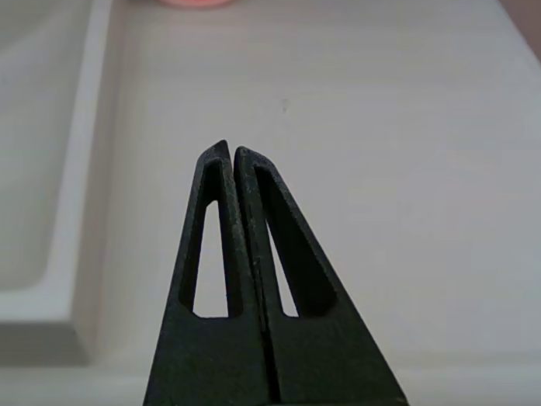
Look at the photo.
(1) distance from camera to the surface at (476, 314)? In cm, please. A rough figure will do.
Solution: 30
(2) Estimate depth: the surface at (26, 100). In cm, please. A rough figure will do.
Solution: 38
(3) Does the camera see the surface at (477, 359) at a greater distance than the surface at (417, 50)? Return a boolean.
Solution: false
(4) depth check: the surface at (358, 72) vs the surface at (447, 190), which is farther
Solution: surface at (358, 72)
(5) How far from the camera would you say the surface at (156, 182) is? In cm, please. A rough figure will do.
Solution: 33
